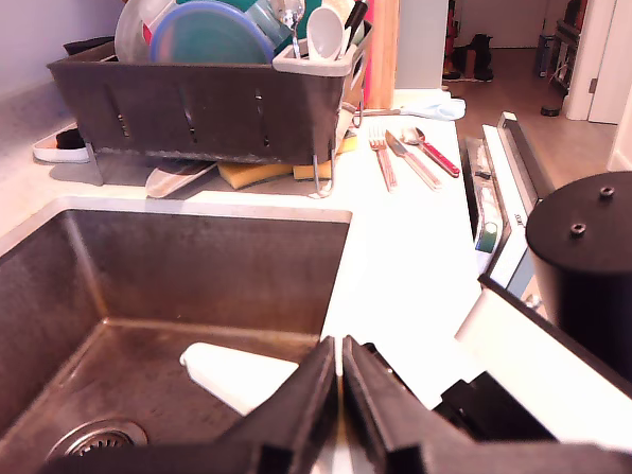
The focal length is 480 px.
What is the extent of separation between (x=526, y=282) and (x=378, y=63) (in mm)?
481

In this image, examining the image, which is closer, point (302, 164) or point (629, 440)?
point (629, 440)

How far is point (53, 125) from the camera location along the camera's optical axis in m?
0.784

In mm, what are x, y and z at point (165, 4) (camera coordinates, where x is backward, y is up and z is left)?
(-535, 252, 162)

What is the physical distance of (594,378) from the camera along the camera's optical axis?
5.09 inches

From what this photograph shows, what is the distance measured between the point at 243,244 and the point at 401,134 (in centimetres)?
33.5

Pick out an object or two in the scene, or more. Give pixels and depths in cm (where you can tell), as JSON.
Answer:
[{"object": "white pump spout", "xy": [231, 373]}, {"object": "loaded dish rack", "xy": [209, 103], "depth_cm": 53.4}, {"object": "sink", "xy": [135, 293], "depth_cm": 66.5}]

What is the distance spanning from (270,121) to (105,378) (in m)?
0.377

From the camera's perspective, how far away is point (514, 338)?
147mm

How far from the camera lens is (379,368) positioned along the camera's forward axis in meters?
0.108

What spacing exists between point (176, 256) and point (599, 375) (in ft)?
1.830

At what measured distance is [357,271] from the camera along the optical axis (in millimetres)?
438

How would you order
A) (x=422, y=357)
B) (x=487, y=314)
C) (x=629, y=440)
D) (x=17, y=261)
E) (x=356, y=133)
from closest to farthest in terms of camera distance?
(x=629, y=440) < (x=487, y=314) < (x=422, y=357) < (x=17, y=261) < (x=356, y=133)

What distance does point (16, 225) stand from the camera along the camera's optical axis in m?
0.551

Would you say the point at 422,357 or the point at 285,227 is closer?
the point at 422,357

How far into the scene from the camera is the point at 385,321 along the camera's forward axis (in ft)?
1.250

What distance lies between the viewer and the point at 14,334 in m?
0.552

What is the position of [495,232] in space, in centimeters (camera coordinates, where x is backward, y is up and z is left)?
(-66.9, 0.6, -25.2)
